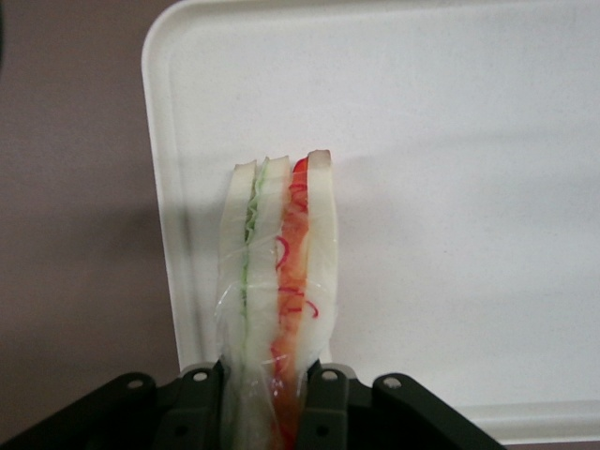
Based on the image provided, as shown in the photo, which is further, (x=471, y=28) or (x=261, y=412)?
(x=471, y=28)

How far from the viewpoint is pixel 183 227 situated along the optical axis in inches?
8.50

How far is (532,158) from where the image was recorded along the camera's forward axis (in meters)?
0.21

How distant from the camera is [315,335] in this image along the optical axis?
11.5cm

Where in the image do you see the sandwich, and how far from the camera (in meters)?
(277, 282), 0.124 meters

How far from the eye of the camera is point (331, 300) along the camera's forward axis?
0.12m

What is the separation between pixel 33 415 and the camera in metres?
0.24

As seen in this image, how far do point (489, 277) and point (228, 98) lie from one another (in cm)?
18.6

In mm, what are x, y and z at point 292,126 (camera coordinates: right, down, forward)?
(-6, -59, 206)

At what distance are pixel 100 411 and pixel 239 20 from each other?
0.19m

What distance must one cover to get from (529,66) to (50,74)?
26.8 cm

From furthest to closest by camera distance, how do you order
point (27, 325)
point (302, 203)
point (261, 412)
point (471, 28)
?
point (27, 325), point (471, 28), point (302, 203), point (261, 412)

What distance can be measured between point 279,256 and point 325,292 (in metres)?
0.02

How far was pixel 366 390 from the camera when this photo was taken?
0.11m

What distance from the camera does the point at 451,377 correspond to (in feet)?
0.75

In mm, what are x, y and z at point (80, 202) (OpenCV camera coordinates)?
(-134, -17, 217)

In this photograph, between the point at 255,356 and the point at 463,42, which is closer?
the point at 255,356

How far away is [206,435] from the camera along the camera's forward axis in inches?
3.33
